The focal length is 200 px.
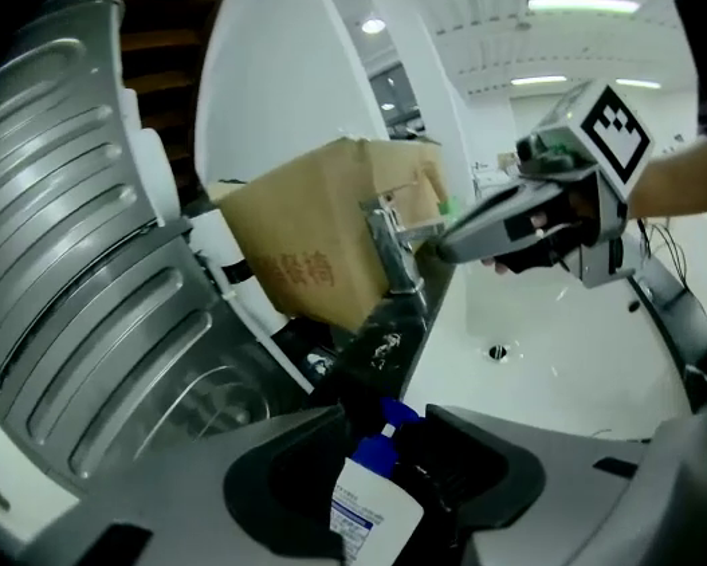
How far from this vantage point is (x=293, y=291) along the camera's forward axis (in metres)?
0.592

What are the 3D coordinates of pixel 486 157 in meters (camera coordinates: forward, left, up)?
(3.596, -2.823, 2.894)

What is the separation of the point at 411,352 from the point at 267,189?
42.4cm

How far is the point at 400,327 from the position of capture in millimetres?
279

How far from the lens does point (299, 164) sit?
352 millimetres

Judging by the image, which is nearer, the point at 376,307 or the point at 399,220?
the point at 399,220

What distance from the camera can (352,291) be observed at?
0.466 m

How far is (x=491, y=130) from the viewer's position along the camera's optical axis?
10.570 feet

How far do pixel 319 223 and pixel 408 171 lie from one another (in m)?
0.232

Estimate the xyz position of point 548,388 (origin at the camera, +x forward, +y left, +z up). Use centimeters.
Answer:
(22.2, -32.8, -17.5)

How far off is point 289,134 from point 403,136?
26.50 inches

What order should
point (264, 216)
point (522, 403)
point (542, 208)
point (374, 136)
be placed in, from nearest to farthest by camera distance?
point (542, 208)
point (522, 403)
point (264, 216)
point (374, 136)

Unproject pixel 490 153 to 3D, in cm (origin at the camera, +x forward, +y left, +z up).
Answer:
(349.9, -287.4, 296.0)

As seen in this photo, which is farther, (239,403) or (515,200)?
(239,403)

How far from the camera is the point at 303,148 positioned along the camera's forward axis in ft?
3.197

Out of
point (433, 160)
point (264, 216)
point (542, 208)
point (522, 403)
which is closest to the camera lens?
point (542, 208)

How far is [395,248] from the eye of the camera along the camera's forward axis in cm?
31.4

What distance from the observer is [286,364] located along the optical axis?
19.47 inches

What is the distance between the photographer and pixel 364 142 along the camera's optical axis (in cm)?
31.3

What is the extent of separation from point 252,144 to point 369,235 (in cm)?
126.9

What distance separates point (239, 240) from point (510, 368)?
0.753 m

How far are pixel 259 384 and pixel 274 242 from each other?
1.117ft
